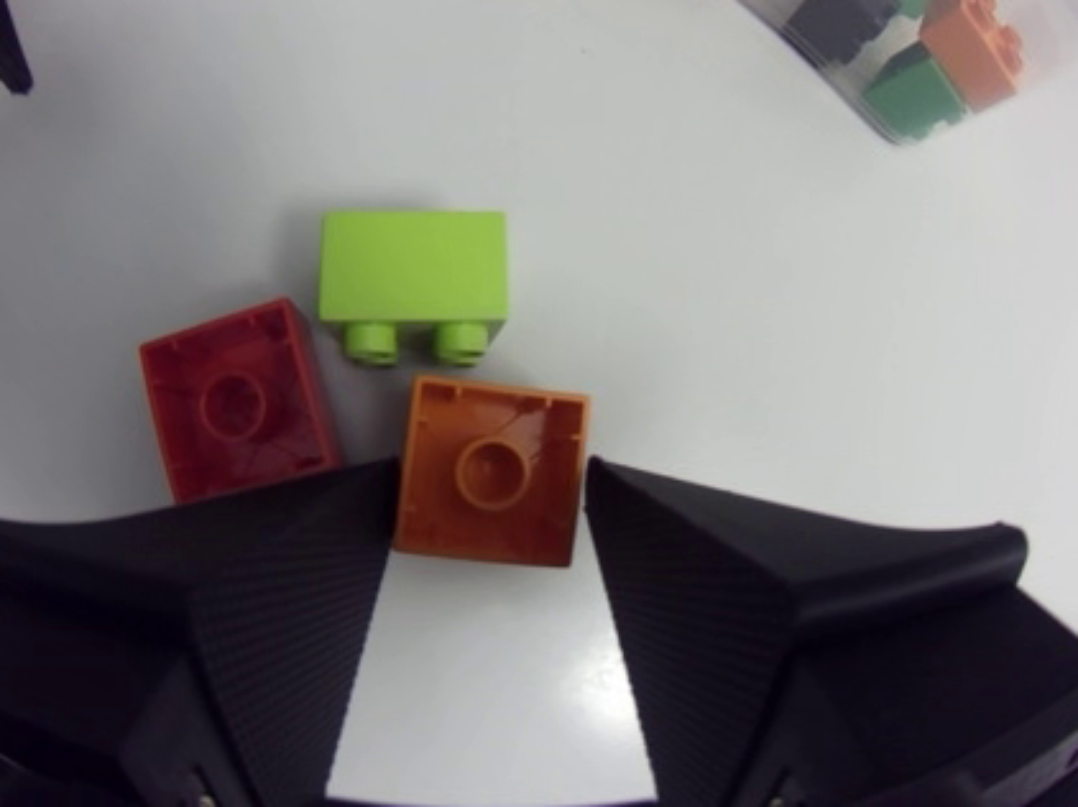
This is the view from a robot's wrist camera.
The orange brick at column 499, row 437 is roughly 1.5 inches across.
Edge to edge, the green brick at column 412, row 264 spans 0.8 inches.
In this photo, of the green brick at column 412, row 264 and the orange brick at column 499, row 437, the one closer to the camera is the green brick.
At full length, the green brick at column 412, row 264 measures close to 1.2 inches.
